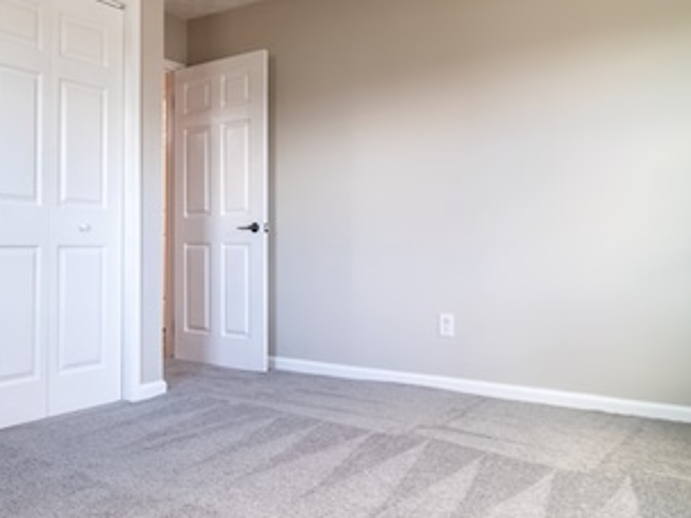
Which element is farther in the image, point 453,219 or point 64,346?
point 453,219

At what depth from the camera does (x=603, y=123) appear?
11.1 ft

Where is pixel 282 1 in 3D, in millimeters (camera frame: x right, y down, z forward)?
(-442, -1726, 4200)

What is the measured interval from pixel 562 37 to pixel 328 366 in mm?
2282

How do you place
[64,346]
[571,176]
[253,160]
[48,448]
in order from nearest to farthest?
[48,448]
[64,346]
[571,176]
[253,160]

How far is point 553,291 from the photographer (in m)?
3.51

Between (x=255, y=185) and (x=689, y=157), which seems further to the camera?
(x=255, y=185)

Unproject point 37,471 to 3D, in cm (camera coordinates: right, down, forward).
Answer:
(-112, 77, 217)

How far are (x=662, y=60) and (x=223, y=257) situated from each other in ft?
8.69

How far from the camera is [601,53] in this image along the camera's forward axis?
3376mm

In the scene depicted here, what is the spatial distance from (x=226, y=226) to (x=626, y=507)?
2.80m

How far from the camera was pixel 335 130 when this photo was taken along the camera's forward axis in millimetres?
4072

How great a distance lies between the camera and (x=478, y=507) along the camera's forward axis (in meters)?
2.11

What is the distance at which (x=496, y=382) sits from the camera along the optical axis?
143 inches

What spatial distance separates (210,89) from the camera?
13.9 feet

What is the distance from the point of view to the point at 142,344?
326cm

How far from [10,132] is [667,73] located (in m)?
3.04

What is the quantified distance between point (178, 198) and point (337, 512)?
297 centimetres

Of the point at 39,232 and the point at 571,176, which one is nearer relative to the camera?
the point at 39,232

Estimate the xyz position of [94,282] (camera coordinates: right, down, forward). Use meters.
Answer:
(-1.28, 0.12, 3.06)

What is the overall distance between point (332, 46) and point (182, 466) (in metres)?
2.81

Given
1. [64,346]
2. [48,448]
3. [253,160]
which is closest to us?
[48,448]

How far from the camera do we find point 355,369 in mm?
4028
